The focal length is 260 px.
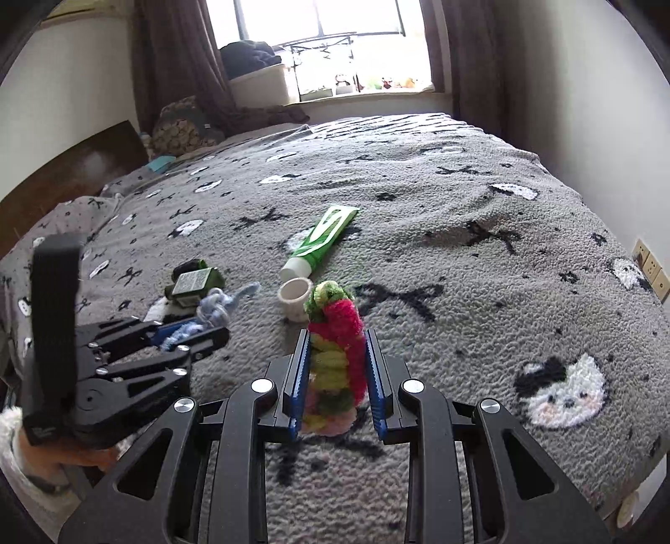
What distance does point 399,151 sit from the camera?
552 millimetres

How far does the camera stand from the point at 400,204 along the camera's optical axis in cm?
37.0

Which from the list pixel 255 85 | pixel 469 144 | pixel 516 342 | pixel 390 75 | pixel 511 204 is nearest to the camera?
pixel 516 342

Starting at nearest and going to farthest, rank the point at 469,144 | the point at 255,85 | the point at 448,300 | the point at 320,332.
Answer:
the point at 320,332 < the point at 448,300 < the point at 469,144 < the point at 255,85

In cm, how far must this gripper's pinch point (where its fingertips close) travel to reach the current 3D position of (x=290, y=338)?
9.6

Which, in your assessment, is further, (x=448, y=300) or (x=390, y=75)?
(x=390, y=75)

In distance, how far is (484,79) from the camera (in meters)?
0.957

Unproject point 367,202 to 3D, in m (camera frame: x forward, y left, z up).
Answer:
(0.386, -0.052, 0.113)

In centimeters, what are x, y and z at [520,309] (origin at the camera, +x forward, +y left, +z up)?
(18.7, -16.8, -3.0)

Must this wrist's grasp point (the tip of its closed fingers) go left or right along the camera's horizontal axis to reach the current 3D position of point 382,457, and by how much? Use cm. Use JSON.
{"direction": "right", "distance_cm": 2.9}

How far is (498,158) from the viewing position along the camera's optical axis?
0.448 m

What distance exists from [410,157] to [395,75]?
189.1 centimetres

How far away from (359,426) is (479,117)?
1653 millimetres

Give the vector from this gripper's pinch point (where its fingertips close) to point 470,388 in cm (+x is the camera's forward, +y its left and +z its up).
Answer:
(2.2, -9.5, -4.4)

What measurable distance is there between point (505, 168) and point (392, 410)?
0.534 metres

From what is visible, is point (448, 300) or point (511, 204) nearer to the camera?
point (448, 300)

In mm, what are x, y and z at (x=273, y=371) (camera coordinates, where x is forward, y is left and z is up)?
(90, 23, -36)

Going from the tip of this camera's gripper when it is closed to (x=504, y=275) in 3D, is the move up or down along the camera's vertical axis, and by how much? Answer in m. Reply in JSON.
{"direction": "up", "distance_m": 0.037}

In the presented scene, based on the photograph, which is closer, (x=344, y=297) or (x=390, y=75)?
(x=344, y=297)

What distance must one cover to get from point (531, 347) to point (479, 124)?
1.557 m

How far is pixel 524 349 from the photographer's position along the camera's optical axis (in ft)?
0.522

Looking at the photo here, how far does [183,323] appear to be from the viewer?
183 millimetres

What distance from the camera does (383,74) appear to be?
1.699 meters

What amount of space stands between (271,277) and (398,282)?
0.141 metres

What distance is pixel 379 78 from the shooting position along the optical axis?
1.735 meters

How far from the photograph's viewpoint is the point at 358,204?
38.1 cm

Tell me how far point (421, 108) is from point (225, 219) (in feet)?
4.804
